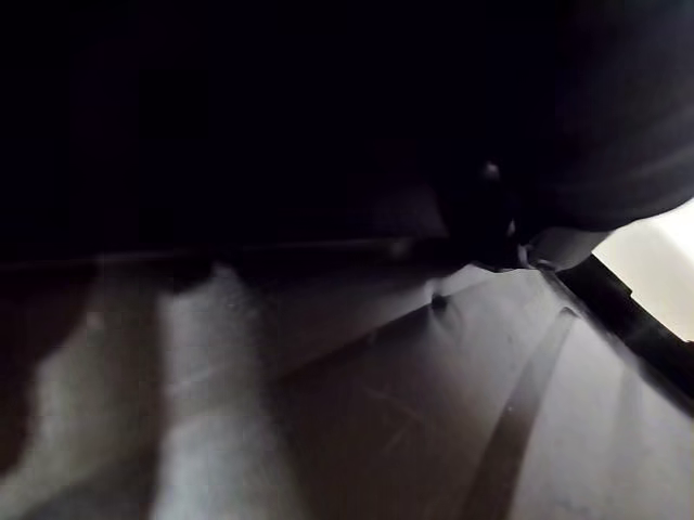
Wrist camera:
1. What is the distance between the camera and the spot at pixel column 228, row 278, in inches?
Approximately 3.0 in.
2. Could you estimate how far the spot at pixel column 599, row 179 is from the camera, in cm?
Approximately 7.6 cm.
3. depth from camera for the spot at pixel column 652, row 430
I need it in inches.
Approximately 5.9 in.
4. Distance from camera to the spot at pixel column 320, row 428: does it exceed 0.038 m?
Yep.
